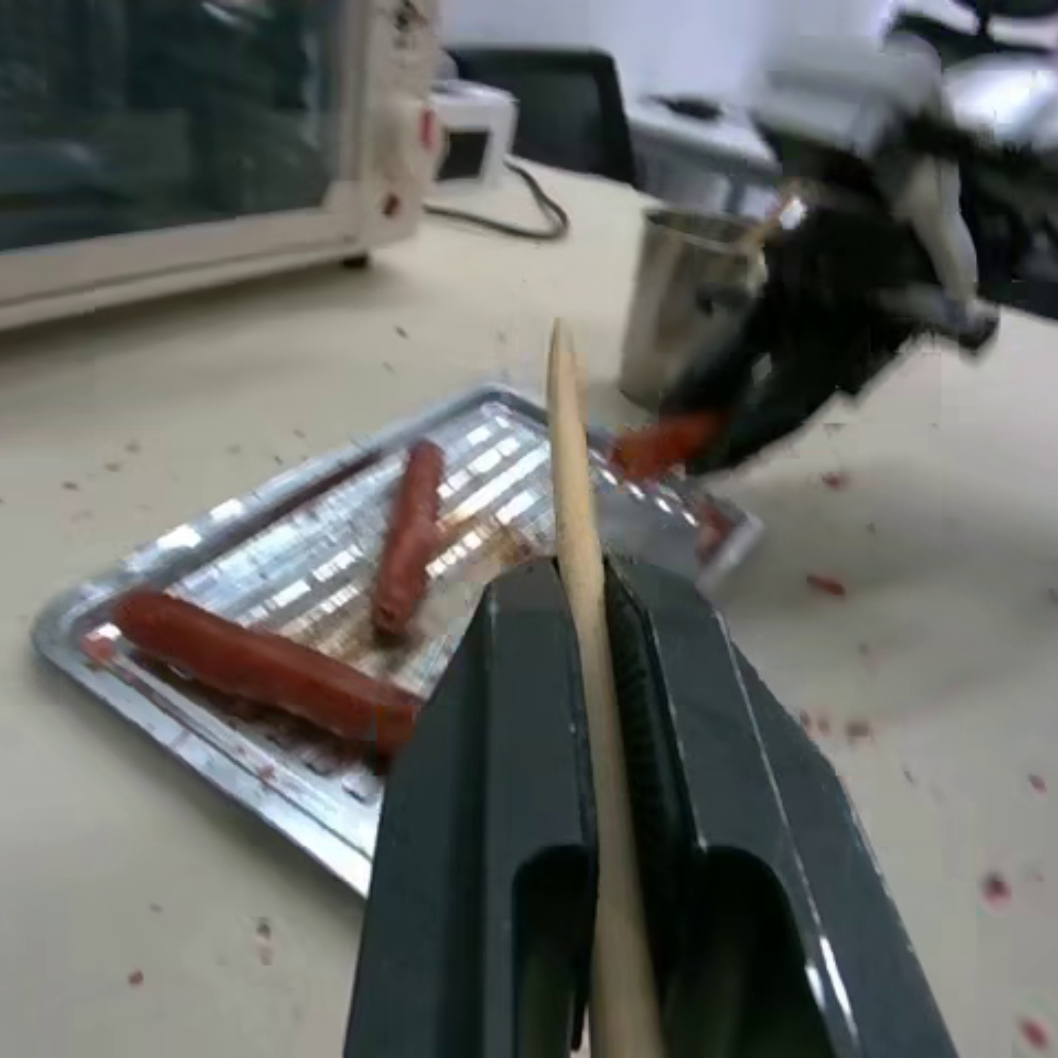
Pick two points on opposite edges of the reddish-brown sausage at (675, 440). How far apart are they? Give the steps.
Real size ≈ 4.2 cm
Edge pixels: (613, 463), (723, 424)
Apparent size = sqrt((723 - 613)^2 + (463 - 424)^2) = 117 px
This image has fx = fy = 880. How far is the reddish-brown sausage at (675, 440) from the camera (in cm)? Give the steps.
Depth = focal length * real size / apparent size = 880 * 4.2 / 117 = 31.6 cm
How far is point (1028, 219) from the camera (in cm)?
29.7
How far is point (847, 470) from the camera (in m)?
0.405
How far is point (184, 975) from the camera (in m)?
0.166
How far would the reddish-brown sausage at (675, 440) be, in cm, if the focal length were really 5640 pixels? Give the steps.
Depth = focal length * real size / apparent size = 5640 * 4.2 / 117 = 202.5 cm
